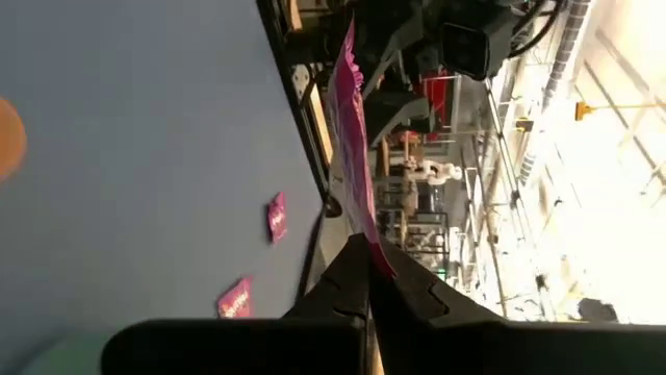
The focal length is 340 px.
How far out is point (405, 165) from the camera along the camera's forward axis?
399.7cm

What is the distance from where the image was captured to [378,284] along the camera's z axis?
84 millimetres

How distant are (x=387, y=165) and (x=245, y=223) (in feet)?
11.89

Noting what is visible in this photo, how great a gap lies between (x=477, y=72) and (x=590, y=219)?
184.99 inches

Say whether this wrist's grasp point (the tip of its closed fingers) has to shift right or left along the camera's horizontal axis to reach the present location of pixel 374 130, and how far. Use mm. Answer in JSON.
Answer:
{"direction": "right", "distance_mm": 23}

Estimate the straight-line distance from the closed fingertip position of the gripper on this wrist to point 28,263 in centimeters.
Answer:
22.7

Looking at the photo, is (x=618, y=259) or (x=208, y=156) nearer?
(x=208, y=156)

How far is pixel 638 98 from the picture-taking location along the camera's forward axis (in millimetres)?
3348

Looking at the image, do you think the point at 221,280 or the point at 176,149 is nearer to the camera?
the point at 176,149

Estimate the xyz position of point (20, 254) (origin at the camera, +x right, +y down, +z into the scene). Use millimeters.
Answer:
(-193, 41, 204)

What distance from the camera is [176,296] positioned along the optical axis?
337 mm

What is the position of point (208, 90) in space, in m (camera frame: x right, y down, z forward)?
(-0.148, -0.114, 0.389)

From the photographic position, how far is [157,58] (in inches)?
12.30

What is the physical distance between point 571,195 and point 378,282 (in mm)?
5108

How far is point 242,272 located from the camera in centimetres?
46.9

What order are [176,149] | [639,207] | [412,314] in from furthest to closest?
[639,207], [176,149], [412,314]

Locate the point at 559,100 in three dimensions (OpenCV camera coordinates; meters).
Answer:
(2.864, -1.127, 4.270)

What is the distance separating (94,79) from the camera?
250mm

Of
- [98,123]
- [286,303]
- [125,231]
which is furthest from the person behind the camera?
[286,303]

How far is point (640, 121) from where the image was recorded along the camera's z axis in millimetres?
3351

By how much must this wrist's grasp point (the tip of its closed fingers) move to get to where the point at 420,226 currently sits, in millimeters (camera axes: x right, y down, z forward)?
(1274, 558, 4981)

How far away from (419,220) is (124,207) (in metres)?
4.99

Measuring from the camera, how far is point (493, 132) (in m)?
4.90

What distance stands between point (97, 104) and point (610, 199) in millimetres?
4762

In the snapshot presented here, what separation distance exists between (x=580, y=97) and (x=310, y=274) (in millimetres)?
4720

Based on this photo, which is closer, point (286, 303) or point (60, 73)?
point (60, 73)

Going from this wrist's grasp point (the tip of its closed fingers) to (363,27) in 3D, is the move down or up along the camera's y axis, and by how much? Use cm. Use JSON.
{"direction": "up", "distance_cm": 14.3}
